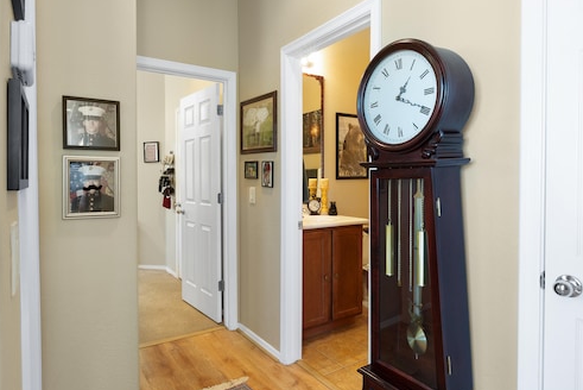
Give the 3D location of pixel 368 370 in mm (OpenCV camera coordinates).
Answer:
(345, 786, 1675)

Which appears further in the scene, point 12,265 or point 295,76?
point 295,76

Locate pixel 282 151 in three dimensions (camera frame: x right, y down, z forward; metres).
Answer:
(-0.07, -0.32, 2.65)

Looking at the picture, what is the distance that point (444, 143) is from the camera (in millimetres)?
1396

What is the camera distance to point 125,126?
2.03 meters

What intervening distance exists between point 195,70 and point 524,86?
7.77ft

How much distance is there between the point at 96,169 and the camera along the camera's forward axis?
1974 mm

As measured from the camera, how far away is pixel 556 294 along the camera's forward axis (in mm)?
1257

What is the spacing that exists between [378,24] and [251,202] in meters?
1.70

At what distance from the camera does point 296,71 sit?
2.63 m

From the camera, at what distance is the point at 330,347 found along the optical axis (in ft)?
9.68

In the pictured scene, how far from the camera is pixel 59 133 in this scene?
188cm

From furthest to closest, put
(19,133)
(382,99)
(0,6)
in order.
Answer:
(382,99), (19,133), (0,6)

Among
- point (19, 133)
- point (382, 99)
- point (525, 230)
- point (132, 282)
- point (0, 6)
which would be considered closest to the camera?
point (0, 6)

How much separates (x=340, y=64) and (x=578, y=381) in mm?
3449

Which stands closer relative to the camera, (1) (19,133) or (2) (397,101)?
(1) (19,133)

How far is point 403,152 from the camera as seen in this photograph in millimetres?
1469

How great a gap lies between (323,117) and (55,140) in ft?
8.68

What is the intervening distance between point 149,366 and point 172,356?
20cm

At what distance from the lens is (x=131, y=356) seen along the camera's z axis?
6.79ft

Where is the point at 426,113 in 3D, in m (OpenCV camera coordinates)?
(0.51, -0.31, 1.39)

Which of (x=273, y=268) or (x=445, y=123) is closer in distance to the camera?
(x=445, y=123)

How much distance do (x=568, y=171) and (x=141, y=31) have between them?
276 cm
